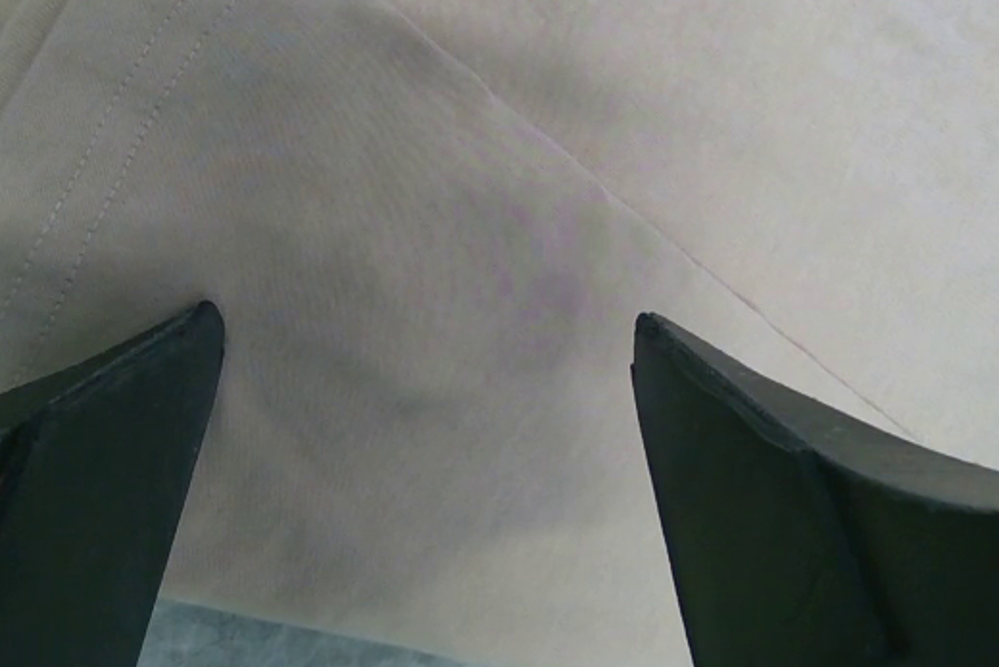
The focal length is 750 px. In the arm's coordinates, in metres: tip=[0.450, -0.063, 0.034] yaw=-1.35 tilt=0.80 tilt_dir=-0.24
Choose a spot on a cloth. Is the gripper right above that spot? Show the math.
Cloth: pixel (442, 74)
Spot straight below the gripper: (387, 302)
Offset right in the picture ~ 0.012 m
Offset up in the picture ~ 0.050 m
Picture right, in the arm's axes = (cos(yaw), sin(yaw)) = (cos(-1.35), sin(-1.35)) = (0.219, -0.976)
Picture up, in the arm's axes = (-sin(yaw), cos(yaw)) = (0.976, 0.219)
Move = offset right * picture right + offset up * picture up = 0.012 * (0.219, -0.976) + 0.050 * (0.976, 0.219) = (0.051, -0.001) m
Target = tip + move = (0.450, -0.063) + (0.051, -0.001) = (0.501, -0.064) m
Length of the move = sqrt(0.051**2 + (-0.001)**2) = 0.051 m
Lined up (within 0.02 m)? 0.051 >= 0.02, so no
